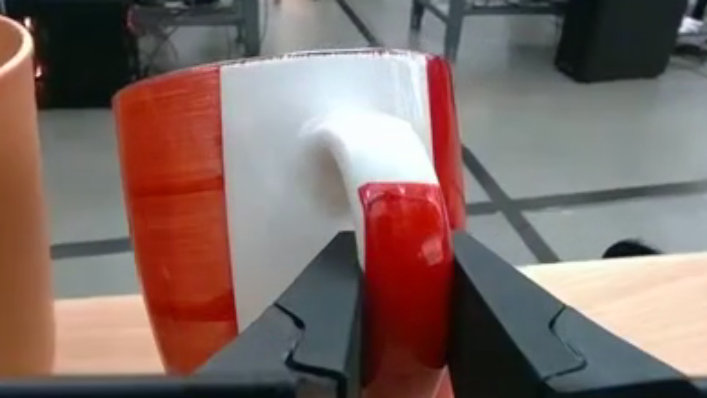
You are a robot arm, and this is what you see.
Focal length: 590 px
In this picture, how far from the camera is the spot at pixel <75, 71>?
It's 98.0 in away.
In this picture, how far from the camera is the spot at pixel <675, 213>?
It's 80.8 in away.
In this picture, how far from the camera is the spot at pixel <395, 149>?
It's 3.8 in away.
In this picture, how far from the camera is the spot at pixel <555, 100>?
It's 109.5 in away.
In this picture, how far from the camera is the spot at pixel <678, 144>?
It's 98.0 in away.
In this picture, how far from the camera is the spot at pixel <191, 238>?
It's 4.3 in away.
